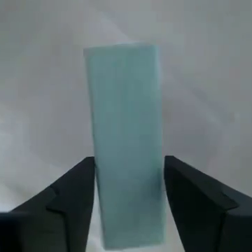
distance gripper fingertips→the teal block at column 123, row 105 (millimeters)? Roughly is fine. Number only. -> 31
